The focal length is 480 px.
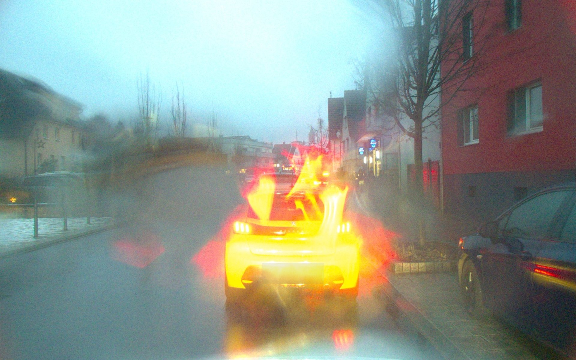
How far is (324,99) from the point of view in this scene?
229 inches

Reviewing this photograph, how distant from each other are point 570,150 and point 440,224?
4.69 m

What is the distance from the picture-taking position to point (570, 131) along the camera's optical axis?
33.3 feet

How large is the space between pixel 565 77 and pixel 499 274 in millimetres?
7460

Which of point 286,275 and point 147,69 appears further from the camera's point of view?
point 147,69

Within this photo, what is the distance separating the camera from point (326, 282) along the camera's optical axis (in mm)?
5585

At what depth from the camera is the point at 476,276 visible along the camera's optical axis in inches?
207

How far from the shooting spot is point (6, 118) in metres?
18.2

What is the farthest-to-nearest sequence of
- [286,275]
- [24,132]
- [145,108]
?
[24,132] > [145,108] > [286,275]

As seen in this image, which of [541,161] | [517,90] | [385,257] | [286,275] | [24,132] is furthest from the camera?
[24,132]

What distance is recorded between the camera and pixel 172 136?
30.1 meters

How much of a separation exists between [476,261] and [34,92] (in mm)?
54334

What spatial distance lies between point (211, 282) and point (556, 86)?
27.8ft

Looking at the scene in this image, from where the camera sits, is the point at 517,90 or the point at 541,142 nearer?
the point at 541,142

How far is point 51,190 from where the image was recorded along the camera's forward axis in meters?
17.6

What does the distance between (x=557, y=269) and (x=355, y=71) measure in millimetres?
6548

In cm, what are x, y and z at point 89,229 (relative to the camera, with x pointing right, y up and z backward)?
(-564, -139, -1346)

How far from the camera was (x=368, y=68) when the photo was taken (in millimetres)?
9178

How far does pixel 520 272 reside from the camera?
13.6ft

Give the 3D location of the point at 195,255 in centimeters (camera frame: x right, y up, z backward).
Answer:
(-191, -147, -956)

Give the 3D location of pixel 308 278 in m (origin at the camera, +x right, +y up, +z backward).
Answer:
(0.19, -1.11, -5.55)

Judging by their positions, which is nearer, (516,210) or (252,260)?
(516,210)

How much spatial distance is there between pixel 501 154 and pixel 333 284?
31.1 feet
